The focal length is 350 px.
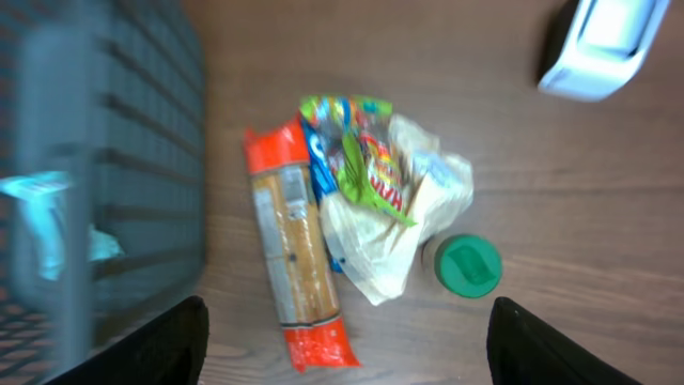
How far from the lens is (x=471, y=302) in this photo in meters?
0.443

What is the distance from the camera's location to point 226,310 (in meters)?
0.442

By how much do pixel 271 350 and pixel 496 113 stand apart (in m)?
0.425

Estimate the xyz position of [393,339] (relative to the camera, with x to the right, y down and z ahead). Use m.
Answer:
(0.064, 0.185, 0.439)

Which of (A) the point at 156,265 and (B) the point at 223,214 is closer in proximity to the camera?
(A) the point at 156,265

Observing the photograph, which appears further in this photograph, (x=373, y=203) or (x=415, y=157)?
(x=415, y=157)

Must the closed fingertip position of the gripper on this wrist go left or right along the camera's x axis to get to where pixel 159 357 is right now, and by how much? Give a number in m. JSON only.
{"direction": "left", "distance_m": 0.037}

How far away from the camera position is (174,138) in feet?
1.065

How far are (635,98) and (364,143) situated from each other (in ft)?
1.297

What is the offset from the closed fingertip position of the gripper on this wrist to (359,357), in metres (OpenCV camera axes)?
(0.022, 0.174, 0.342)

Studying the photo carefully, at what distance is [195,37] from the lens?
399 millimetres

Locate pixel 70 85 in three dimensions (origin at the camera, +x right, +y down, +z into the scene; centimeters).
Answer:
(-35.2, -14.0, 44.3)

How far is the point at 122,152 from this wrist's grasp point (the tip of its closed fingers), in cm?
21.3

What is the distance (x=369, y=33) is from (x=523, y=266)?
1.217ft

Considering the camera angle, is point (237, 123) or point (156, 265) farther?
point (237, 123)

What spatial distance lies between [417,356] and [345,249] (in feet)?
0.556

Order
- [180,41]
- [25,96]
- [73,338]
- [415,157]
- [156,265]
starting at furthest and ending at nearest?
1. [25,96]
2. [415,157]
3. [180,41]
4. [156,265]
5. [73,338]

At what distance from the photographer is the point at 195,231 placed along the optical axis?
38.1cm

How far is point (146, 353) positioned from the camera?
67mm

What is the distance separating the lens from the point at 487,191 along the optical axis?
455mm

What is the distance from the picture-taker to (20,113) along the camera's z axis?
0.429 m

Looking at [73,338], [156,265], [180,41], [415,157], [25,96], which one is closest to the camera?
[73,338]

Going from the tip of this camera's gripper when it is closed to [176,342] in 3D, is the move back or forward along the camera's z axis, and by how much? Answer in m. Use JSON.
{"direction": "back", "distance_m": 0.017}

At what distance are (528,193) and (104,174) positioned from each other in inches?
18.12

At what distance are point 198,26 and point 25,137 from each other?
0.259 m

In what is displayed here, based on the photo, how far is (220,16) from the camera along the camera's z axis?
1.558ft

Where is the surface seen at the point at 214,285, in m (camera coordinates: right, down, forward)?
(-0.165, 0.117, 0.444)
